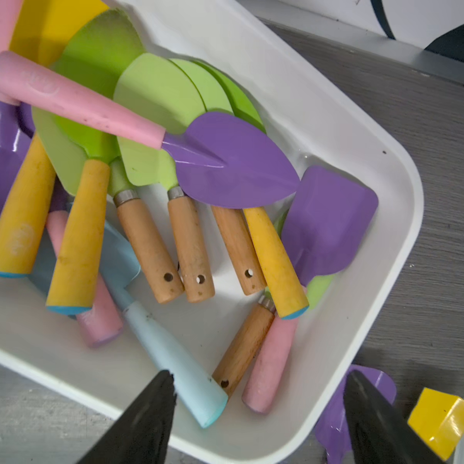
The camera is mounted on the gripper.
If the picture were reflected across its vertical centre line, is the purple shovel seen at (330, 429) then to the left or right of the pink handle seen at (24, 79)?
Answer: Left.
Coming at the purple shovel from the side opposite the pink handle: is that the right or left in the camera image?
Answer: Right.
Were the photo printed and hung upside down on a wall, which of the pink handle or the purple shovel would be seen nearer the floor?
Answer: The pink handle.
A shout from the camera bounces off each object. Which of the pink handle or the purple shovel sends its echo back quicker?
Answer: The pink handle.
